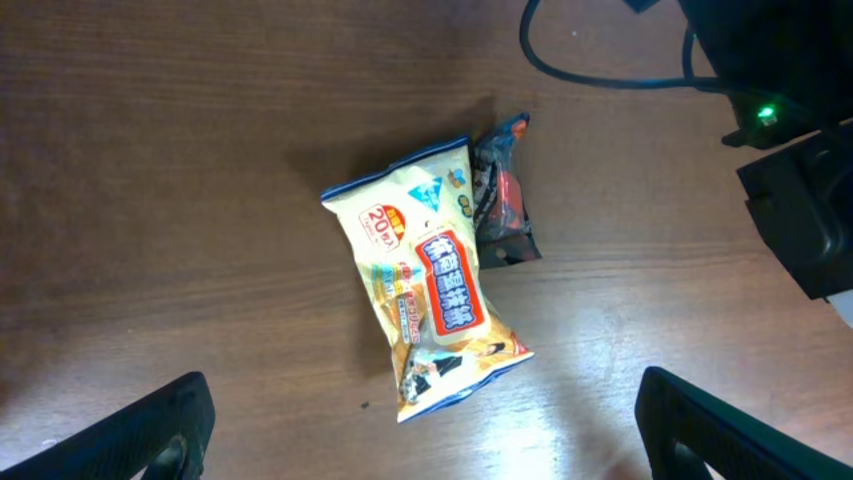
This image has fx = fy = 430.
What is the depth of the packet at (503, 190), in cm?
38.9
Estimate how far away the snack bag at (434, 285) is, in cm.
37.5
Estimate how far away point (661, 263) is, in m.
0.47
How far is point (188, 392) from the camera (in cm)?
8.6
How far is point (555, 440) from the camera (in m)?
0.46
